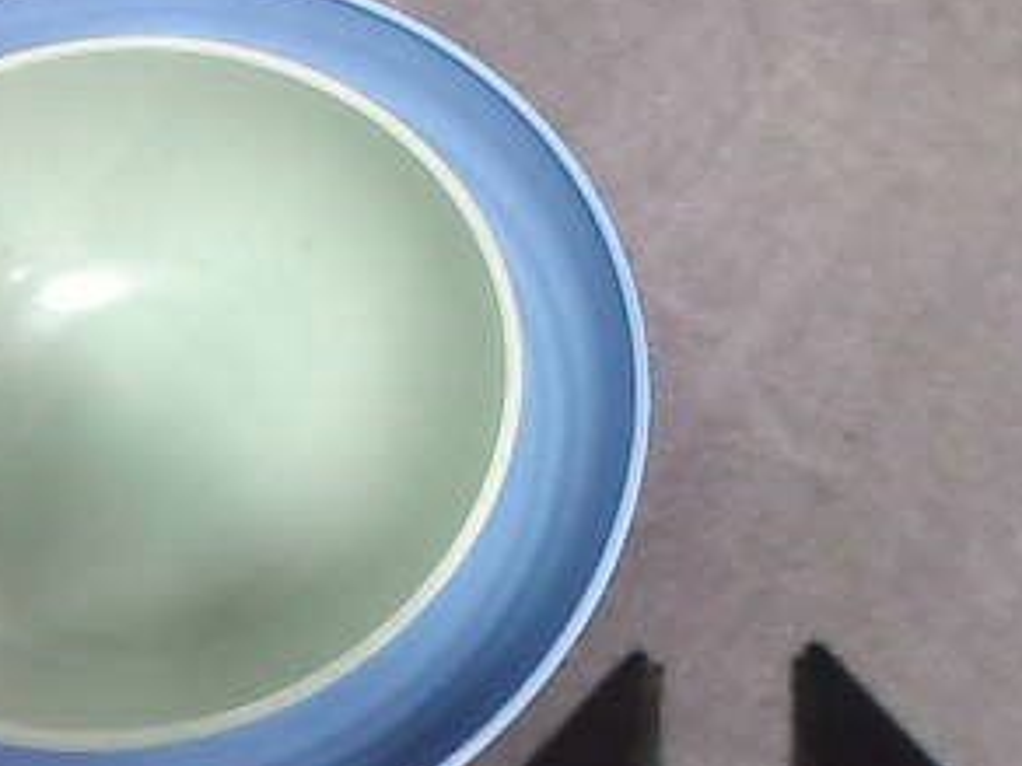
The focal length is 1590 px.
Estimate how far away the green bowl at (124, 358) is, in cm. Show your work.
Physical size ~ 14.2 cm
Opposite edges: (117, 40), (117, 746)
Size in the image = 746 - 40 = 706 px
Depth = focal length * physical size / size in the image = 1590 * 14.2 / 706 = 32.0 cm
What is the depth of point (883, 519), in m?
0.366
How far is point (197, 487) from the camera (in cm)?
34.2
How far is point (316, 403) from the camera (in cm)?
35.1
